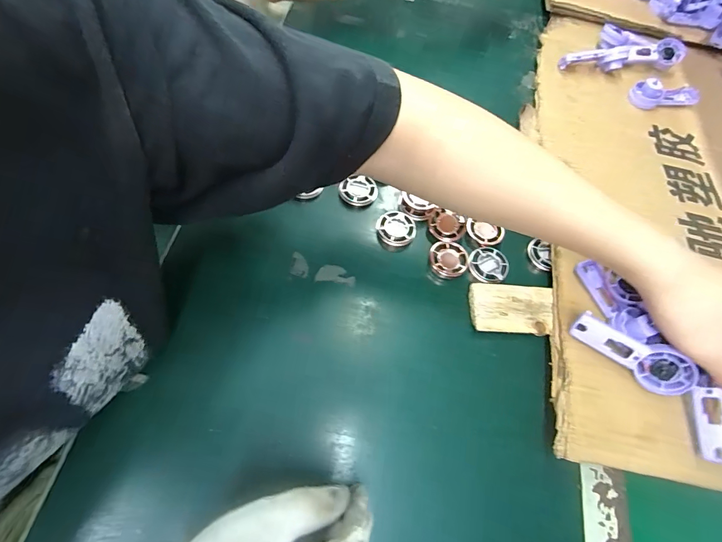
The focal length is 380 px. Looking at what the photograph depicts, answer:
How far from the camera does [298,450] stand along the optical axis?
29.7cm

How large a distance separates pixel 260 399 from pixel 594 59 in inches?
24.28

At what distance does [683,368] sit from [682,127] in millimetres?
381

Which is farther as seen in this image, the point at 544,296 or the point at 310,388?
the point at 544,296

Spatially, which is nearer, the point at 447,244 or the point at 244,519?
the point at 244,519

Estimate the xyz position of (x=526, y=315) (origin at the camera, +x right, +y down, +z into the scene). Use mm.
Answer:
(156, 42, 354)

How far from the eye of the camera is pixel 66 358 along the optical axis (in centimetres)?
23.1

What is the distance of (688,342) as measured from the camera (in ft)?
0.946

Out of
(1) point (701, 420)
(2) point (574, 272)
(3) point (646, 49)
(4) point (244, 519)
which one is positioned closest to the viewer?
(4) point (244, 519)

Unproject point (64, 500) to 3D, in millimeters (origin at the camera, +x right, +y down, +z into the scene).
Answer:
(-214, 166, 272)

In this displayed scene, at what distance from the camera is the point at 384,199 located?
1.367ft

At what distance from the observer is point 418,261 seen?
1.284 feet

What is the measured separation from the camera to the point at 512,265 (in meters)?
0.412

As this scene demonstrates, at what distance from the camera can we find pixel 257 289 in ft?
1.143

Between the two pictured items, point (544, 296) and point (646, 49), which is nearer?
point (544, 296)

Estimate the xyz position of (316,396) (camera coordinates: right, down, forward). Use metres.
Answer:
(-0.038, 0.107, 0.322)

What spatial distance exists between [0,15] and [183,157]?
88mm

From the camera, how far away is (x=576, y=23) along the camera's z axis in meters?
0.604

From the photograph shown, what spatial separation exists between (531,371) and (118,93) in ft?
1.161

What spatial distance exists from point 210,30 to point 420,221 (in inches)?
10.48

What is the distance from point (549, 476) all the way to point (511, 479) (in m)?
0.033

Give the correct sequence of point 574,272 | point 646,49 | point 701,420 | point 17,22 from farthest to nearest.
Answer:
1. point 646,49
2. point 574,272
3. point 701,420
4. point 17,22

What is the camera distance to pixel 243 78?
19.7 cm
